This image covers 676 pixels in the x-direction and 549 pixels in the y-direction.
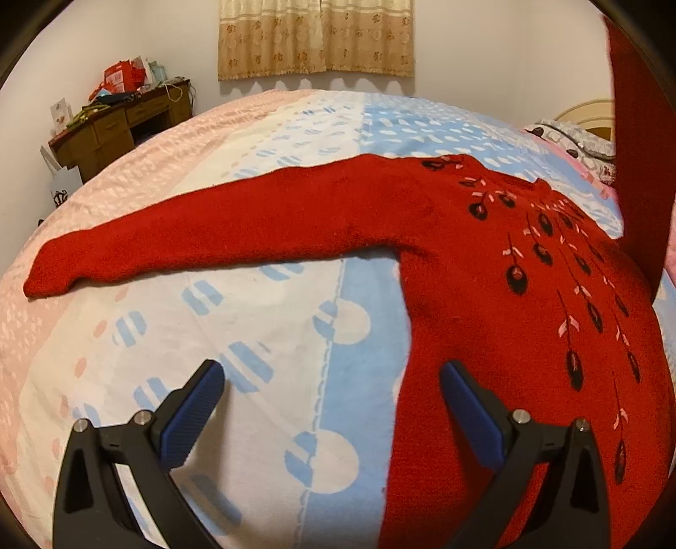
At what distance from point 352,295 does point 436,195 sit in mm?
145

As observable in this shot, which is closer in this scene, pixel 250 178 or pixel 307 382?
pixel 307 382

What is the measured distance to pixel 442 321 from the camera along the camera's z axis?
0.414 ft

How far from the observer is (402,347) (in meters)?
0.125

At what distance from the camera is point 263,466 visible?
8.7 cm

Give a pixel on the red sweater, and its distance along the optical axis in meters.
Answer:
(529,303), 0.135 meters

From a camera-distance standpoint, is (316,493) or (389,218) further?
(389,218)

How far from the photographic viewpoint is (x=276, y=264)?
0.540 ft

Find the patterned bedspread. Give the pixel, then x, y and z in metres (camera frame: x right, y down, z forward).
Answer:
(262, 321), at (-0.037, 0.018, 0.136)

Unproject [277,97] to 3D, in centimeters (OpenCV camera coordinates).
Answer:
(-19.1, -68.9, 73.4)

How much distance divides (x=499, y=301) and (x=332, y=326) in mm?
105

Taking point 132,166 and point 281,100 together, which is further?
point 281,100

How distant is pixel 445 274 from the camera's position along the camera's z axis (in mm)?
148

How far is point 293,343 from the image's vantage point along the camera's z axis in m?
0.127

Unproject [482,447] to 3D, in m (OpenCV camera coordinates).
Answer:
(0.051, 0.053, 0.063)

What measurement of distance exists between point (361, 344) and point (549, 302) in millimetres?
142

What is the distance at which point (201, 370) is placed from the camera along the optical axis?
9.4cm

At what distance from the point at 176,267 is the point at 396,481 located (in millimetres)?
183

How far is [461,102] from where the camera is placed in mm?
1437
